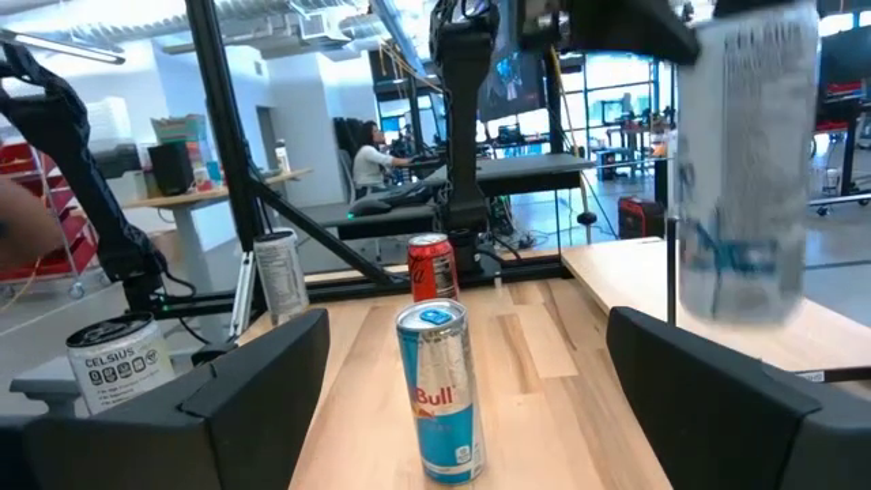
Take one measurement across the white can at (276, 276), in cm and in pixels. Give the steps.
Physical size ≈ 5.6 cm
Edges: (261, 280), (303, 272)
Apparent size = √((303 - 261)² + (280 - 272)²) = 43 px
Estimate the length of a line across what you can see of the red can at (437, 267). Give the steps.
Physical size ≈ 6.2 cm
Edges: (410, 271), (455, 265)
Apparent size = √((455 - 410)² + (271 - 265)²) = 45 px
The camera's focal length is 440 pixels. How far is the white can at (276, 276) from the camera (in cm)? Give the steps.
Depth = focal length · physical size / apparent size = 440 · 5.6 / 43 = 57.3 cm
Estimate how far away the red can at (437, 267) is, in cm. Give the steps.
Depth = focal length · physical size / apparent size = 440 · 6.2 / 45 = 60.6 cm
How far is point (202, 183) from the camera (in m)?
2.177
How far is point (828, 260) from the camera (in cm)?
291.8
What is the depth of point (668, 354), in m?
0.083
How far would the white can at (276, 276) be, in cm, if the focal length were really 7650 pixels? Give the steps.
Depth = focal length · physical size / apparent size = 7650 · 5.6 / 43 = 996.3 cm
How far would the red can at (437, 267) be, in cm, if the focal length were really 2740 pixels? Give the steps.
Depth = focal length · physical size / apparent size = 2740 · 6.2 / 45 = 377.5 cm
